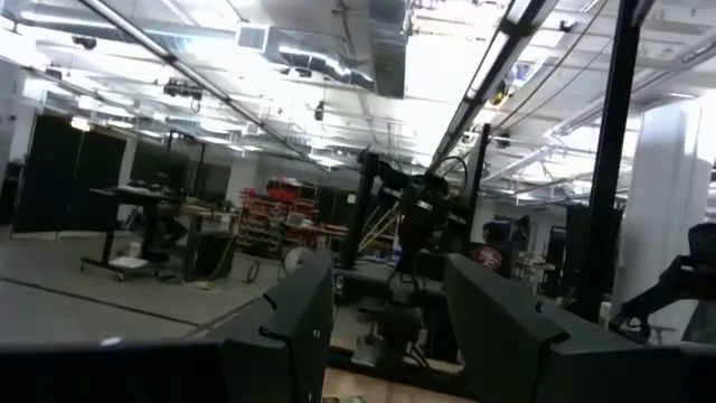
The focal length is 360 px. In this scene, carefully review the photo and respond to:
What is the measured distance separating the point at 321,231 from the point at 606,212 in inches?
155.88

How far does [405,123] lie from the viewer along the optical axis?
190.04 inches

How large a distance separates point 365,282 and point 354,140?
155.75 inches

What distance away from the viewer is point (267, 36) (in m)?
3.63

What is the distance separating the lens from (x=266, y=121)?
4.88 meters

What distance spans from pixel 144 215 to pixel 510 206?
4101mm

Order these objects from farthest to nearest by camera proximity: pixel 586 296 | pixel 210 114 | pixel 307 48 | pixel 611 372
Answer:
pixel 210 114 → pixel 307 48 → pixel 586 296 → pixel 611 372

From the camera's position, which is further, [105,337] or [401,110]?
[401,110]

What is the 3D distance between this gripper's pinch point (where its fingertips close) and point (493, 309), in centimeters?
3.8

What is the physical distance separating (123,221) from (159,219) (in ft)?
1.41

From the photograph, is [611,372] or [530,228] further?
[530,228]

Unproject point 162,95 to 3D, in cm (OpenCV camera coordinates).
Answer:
(-263.1, -144.4, 476.9)

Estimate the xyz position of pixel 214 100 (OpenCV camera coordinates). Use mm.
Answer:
(-1967, -1397, 4828)

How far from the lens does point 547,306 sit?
2.82 inches

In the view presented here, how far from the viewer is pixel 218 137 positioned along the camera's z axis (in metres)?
4.92

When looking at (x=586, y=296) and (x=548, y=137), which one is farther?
(x=548, y=137)

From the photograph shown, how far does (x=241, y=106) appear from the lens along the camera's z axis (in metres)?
4.86

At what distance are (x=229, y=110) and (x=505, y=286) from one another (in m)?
5.27

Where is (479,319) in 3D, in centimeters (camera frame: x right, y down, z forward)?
(2.7, 2.6, 8.2)

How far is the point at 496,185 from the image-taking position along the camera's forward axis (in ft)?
14.83

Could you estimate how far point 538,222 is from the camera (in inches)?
165.42

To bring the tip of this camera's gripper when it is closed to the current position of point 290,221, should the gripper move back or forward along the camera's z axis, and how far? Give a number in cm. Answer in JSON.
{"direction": "forward", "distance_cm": 445.1}

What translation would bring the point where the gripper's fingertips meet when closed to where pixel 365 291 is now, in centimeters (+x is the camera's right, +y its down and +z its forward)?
(0.2, 24.2, 98.2)

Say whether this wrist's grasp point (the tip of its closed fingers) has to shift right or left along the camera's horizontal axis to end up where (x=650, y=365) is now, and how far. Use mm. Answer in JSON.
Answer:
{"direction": "right", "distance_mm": 23}

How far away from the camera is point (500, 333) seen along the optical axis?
0.07m

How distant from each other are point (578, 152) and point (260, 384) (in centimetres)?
498.8

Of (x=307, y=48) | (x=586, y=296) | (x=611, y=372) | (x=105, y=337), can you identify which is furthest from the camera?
(x=307, y=48)
